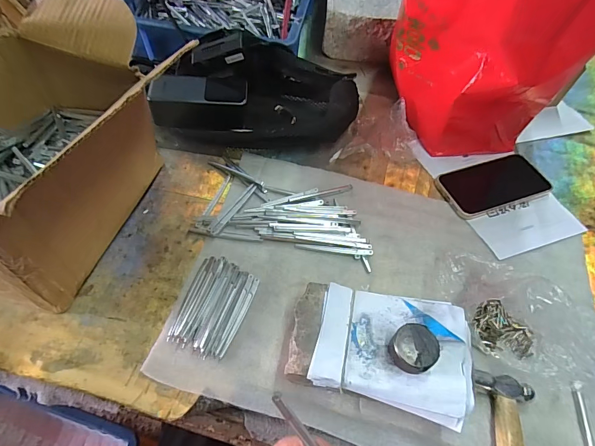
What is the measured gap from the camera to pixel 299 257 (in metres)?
0.43

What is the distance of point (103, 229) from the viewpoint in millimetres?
370

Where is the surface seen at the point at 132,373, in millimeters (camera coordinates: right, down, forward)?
(-154, 140, 346)

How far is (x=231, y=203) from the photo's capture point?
0.45 m

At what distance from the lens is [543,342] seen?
383 mm

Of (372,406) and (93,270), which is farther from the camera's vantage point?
(93,270)

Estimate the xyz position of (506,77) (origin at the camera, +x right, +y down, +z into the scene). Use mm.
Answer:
(234, -162, 418)

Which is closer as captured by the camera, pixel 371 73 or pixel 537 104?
pixel 537 104

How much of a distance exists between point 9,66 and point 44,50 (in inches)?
1.48

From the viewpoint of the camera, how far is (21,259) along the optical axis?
29.2cm

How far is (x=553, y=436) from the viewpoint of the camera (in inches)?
13.38

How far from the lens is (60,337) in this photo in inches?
14.00

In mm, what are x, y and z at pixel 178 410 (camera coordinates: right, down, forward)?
(-105, 166, 328)

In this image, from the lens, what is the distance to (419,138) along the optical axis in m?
0.54

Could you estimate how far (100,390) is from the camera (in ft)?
1.09

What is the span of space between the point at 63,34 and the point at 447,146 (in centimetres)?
47.3

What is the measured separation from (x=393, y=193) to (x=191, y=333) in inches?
11.79

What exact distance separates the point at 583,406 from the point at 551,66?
0.35 m

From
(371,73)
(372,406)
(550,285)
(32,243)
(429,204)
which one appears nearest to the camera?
(32,243)

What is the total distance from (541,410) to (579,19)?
0.38 metres

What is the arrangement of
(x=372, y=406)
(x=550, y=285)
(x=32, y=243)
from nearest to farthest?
(x=32, y=243)
(x=372, y=406)
(x=550, y=285)

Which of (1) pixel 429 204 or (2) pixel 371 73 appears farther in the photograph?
(2) pixel 371 73

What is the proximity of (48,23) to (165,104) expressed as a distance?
6.09 inches
